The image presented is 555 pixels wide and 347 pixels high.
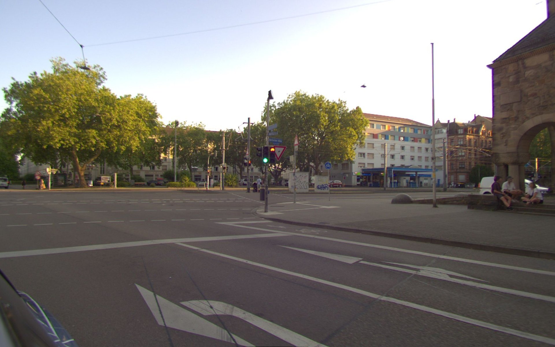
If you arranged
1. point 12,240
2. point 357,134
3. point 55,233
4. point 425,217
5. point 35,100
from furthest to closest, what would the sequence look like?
point 357,134, point 35,100, point 425,217, point 55,233, point 12,240

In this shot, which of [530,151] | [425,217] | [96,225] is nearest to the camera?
[96,225]

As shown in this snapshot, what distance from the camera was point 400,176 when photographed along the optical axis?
253ft

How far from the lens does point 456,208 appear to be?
13397 millimetres

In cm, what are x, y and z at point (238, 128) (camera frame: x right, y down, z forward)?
(-394, -484, 3237)

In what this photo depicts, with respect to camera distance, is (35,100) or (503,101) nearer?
(503,101)

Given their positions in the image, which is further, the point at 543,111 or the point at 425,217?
the point at 543,111

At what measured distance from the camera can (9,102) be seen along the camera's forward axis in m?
50.3

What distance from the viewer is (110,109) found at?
4603cm

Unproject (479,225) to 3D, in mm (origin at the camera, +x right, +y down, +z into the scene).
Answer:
(6333, 1570, 8876)

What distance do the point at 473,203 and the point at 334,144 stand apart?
43699mm

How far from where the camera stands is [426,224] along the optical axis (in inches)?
358

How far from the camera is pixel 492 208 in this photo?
39.8ft

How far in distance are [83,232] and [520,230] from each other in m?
12.1

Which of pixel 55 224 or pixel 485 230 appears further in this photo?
pixel 55 224

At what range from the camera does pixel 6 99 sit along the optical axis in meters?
49.7

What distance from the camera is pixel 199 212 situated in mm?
14179

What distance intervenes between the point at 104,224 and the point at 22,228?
222cm

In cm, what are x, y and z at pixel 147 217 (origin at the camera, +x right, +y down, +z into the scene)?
(-502, 177, 1155)

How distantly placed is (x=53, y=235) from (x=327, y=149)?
5615cm

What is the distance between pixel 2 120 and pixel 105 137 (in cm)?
1300

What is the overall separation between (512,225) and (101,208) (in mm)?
17605

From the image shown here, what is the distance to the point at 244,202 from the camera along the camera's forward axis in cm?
2051
